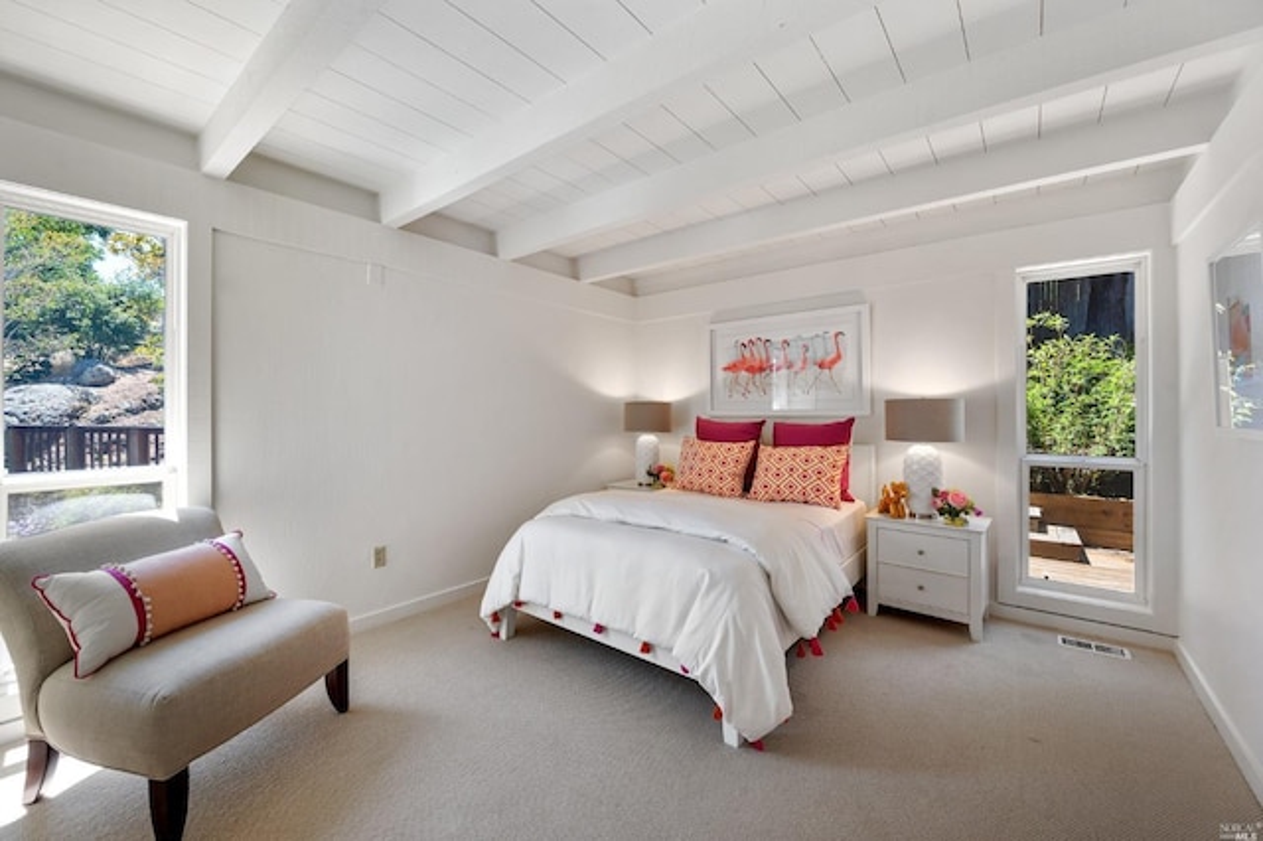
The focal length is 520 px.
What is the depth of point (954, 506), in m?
2.902
